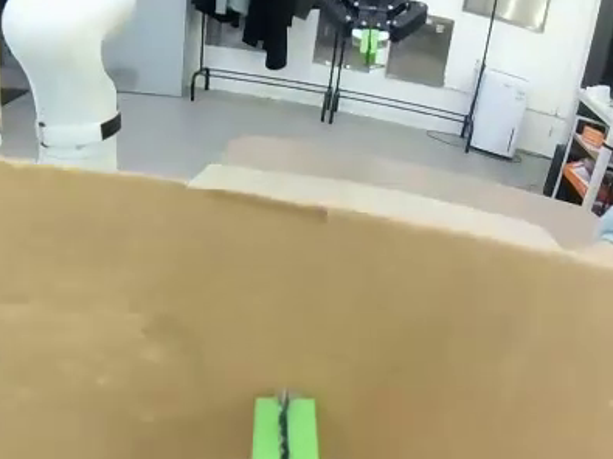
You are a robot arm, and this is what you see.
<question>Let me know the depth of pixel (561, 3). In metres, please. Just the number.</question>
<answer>3.614</answer>
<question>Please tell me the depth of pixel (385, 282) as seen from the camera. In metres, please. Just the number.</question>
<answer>0.136</answer>
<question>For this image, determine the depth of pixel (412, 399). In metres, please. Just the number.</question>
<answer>0.144</answer>
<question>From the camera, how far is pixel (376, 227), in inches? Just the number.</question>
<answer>5.2</answer>
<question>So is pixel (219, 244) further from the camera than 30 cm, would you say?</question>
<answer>No.</answer>
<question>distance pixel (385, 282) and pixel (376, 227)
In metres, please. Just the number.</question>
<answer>0.014</answer>
